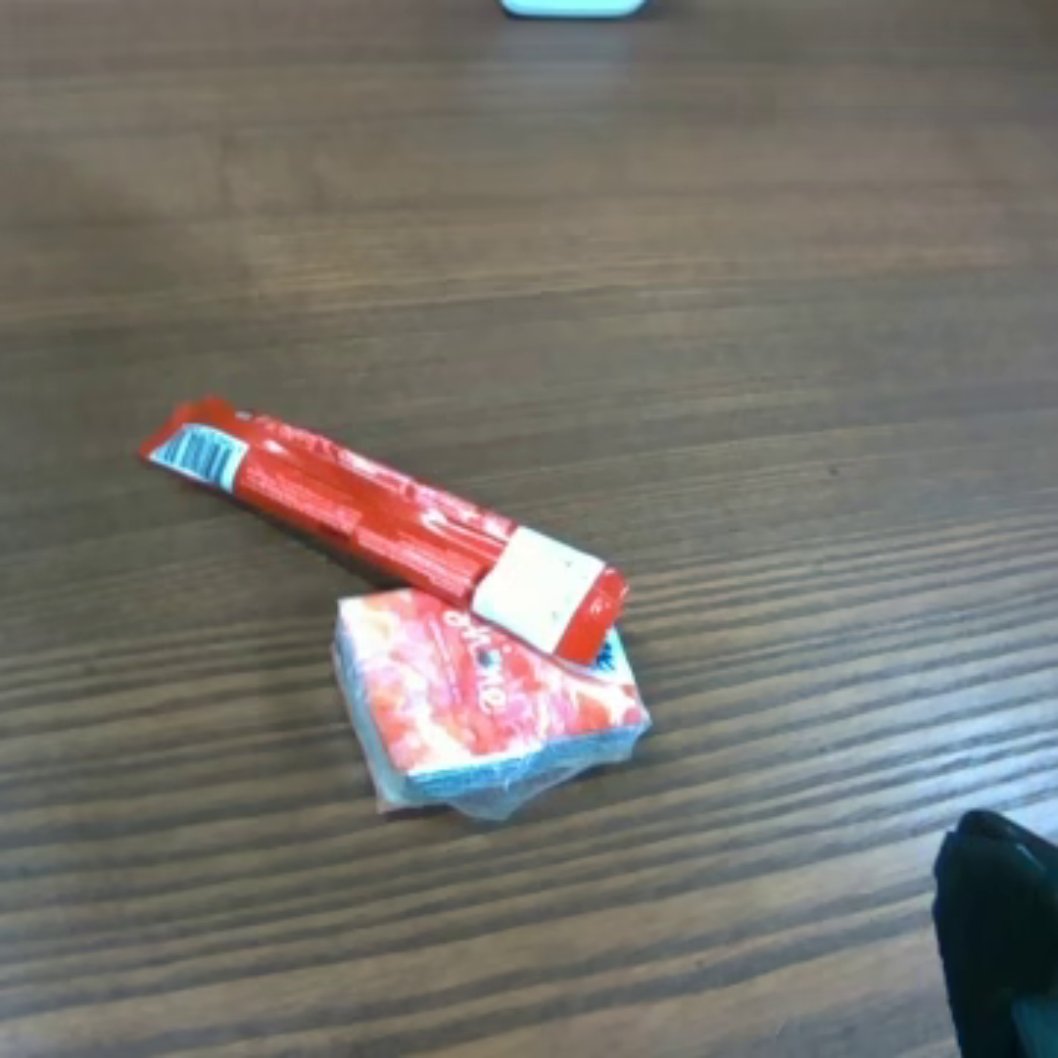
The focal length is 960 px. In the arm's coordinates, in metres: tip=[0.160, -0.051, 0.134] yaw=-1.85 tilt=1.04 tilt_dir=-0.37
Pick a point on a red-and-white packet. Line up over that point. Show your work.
Red-and-white packet: at (462, 553)
Where the gripper would land: (336, 1026)
Error right in the picture ~ 0.023 m
Error up in the picture ~ 0.111 m
Picture right, in the arm's axes = (cos(yaw), sin(yaw)) = (cos(-1.85), sin(-1.85)) = (-0.276, -0.961)
Picture up, in the arm's axes = (-sin(yaw), cos(yaw)) = (0.961, -0.276)
Move = error right * picture right + error up * picture up = 0.023 * (-0.276, -0.961) + 0.111 * (0.961, -0.276) = (0.100, -0.053) m
Target = tip + move = (0.160, -0.051) + (0.100, -0.053) = (0.260, -0.104) m
Length of the move = sqrt(0.100**2 + (-0.053)**2) = 0.113 m
Lined up before the move (within 0.02 m)? 0.113 >= 0.02, so no
